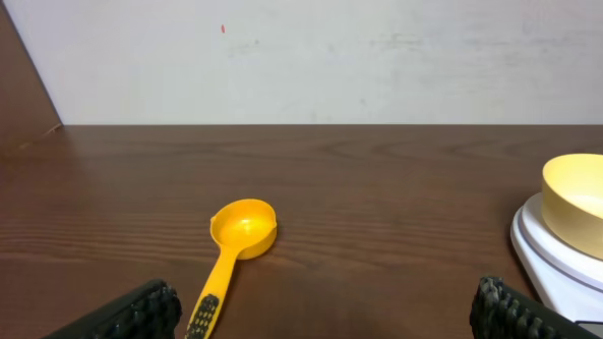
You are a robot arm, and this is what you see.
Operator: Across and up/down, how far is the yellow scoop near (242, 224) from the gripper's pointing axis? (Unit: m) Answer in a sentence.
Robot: Aligning the claw with the yellow scoop near (242, 224) in gripper coordinates takes 0.090 m to the left and 0.121 m down.
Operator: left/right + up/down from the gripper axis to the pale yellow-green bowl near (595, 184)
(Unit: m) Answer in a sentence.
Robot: To center the pale yellow-green bowl near (595, 184) on the tool axis, the gripper moves 0.260 m to the right and 0.069 m down.
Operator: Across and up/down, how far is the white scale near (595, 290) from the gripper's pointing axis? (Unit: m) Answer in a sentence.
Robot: In gripper coordinates, pointing the fingers straight at the white scale near (595, 290) calls for a shift of 0.210 m to the right and 0.115 m down.
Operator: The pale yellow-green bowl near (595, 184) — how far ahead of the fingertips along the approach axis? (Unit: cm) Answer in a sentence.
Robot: Projected onto the approach axis, the distance from the fingertips to the pale yellow-green bowl near (595, 184) comes to 21.5 cm.
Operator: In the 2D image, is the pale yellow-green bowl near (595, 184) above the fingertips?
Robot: Yes.
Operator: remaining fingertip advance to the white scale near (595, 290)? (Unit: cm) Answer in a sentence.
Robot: Along the gripper's pointing direction, the white scale near (595, 290) lies ahead of the fingertips by 12.2 cm.
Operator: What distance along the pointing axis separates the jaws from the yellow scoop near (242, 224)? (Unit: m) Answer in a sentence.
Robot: The axial distance from the jaws to the yellow scoop near (242, 224) is 0.225 m.
